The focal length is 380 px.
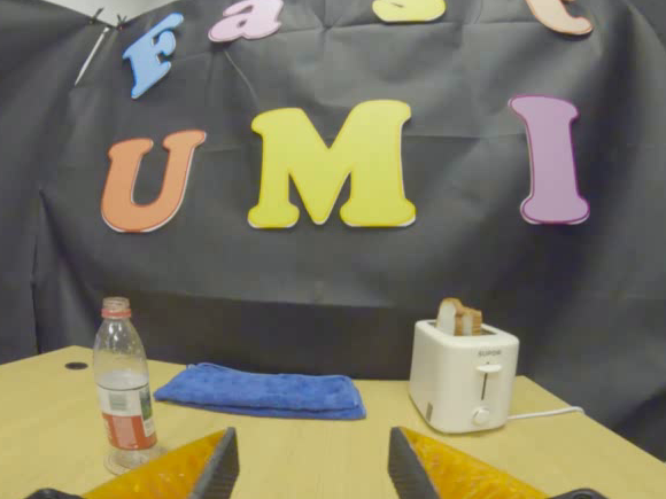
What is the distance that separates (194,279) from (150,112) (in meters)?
0.573

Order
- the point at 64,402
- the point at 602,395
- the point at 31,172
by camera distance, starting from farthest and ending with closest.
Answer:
the point at 31,172, the point at 602,395, the point at 64,402

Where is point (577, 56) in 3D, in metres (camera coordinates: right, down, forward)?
(0.568, -0.516, 0.599)

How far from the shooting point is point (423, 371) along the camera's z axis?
580mm

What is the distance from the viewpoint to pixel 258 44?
2.814 ft

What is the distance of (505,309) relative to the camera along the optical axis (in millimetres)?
676

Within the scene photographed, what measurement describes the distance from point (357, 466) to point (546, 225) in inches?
23.18

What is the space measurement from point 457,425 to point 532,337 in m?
0.322

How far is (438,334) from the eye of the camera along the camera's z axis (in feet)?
1.775

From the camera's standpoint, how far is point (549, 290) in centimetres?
64.7

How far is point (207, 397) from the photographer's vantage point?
1.772 feet

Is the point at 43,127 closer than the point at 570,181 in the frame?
No

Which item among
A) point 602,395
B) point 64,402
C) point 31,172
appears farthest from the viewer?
point 31,172

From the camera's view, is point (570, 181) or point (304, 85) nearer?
point (570, 181)

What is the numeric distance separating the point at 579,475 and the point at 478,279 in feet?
1.516

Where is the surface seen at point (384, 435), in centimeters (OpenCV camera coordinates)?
(7.9, 30.8, 47.5)

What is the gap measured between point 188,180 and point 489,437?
0.847 meters

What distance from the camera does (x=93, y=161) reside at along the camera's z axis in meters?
0.877

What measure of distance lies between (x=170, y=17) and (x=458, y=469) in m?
1.487

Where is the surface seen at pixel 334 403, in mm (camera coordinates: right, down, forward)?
(5, 285, 556)

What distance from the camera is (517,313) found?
67.0 cm

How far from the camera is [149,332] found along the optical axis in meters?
0.771

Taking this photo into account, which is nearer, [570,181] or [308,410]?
[308,410]
